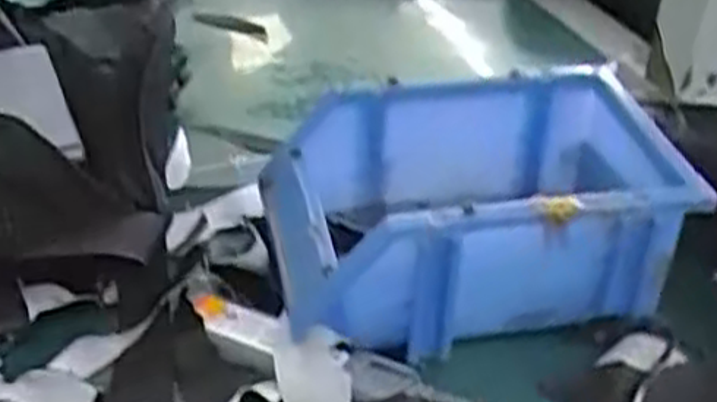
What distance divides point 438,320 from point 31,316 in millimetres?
181

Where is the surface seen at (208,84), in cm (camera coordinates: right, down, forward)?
(-10.1, -7.9, 66.0)

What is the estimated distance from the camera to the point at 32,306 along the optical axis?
0.439 metres

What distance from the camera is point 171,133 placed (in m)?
0.574

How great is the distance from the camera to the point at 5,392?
39.5cm

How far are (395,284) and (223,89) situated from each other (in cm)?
30.3

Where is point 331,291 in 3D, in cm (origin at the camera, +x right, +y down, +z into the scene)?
(-1.1, 3.8, 40.9)

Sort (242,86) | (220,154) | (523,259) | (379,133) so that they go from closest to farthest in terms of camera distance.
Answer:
1. (523,259)
2. (379,133)
3. (220,154)
4. (242,86)

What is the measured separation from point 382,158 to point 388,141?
0.012 metres

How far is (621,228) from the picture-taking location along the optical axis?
0.418 m

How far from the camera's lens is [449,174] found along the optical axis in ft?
1.723

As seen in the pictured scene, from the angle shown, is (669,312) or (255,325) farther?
(669,312)

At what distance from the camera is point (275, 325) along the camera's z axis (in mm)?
427

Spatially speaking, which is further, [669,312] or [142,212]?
[669,312]

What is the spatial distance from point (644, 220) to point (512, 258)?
0.056 metres

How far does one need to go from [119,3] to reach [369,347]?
1.171 feet

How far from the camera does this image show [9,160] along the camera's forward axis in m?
0.438

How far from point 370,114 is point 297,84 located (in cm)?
20.7

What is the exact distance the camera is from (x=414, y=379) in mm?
416

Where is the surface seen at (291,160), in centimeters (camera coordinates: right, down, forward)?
(-3.3, -2.0, 48.3)

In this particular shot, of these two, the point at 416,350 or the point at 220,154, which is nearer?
the point at 416,350

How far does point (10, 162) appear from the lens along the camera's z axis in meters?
0.437

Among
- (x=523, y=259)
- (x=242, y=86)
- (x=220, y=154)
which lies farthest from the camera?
(x=242, y=86)
